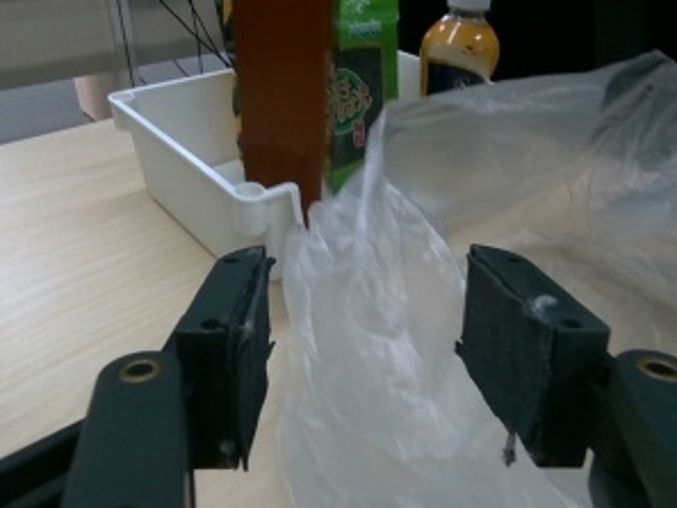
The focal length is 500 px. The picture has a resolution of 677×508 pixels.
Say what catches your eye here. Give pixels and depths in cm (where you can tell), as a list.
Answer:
- orange drink bottle [461, 44]: 36.4 cm
- bag [529, 169]

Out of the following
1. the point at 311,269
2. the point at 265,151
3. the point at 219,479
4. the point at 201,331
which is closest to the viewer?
the point at 201,331

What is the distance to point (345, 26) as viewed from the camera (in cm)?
36.9

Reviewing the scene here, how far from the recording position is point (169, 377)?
0.218 ft

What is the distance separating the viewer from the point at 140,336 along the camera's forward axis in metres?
0.291

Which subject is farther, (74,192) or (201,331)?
(74,192)

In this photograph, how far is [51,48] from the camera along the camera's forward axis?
1.419m

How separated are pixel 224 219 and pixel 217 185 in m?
0.029

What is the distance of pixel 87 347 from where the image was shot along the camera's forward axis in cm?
28.1

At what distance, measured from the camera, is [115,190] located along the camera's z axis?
414mm

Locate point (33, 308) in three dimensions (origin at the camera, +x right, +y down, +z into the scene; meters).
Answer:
(-0.190, 0.034, 0.302)

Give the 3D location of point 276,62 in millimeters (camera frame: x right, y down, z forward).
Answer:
(-34, -105, 268)

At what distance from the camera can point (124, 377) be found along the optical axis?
0.067 metres

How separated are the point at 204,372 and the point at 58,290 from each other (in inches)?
11.49

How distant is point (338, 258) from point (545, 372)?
0.337 ft

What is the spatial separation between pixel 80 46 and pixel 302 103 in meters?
1.520

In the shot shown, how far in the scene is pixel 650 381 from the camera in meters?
0.062

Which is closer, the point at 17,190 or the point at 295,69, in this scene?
the point at 295,69
